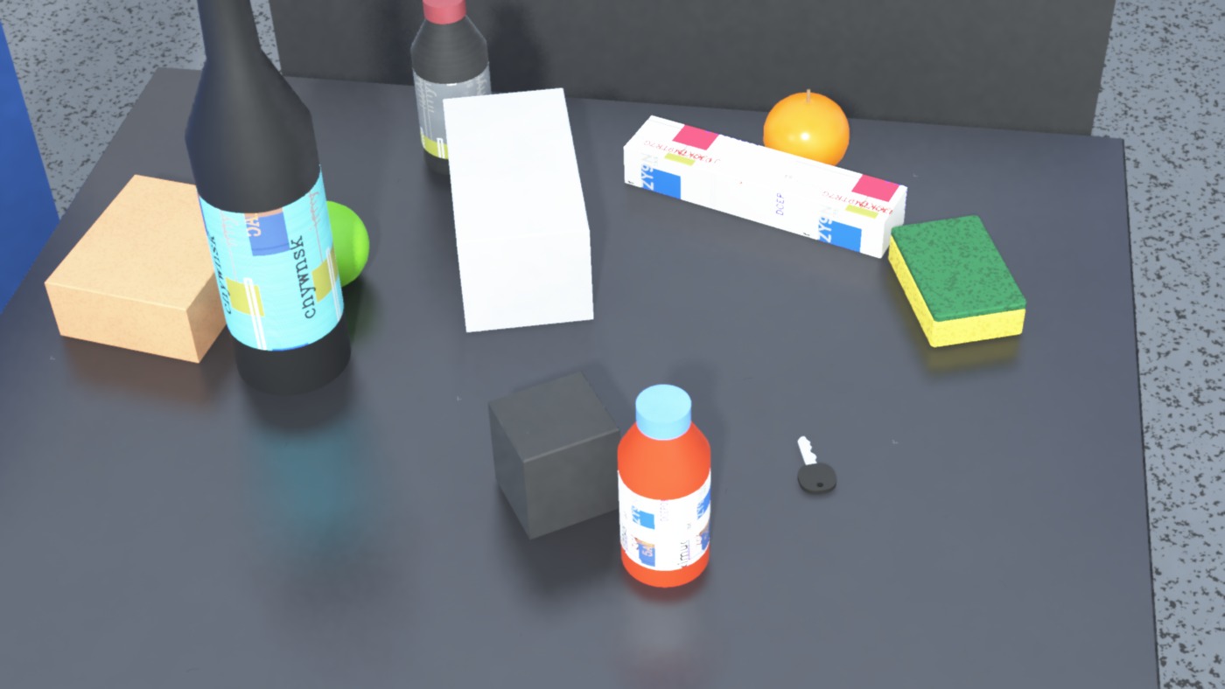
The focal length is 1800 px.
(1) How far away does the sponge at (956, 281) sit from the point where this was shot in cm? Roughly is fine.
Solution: 120 cm.
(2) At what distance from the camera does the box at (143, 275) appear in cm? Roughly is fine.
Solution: 119 cm.
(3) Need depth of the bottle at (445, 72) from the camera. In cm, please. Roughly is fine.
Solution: 128 cm.
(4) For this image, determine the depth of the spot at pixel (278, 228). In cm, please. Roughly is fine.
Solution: 108 cm.
